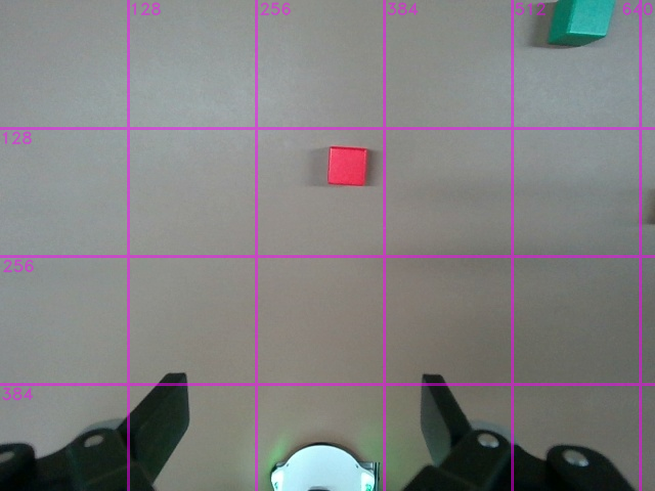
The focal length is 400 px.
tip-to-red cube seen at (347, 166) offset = Right by 1.3 inches, up by 5.6 inches, forward by 15.2 inches
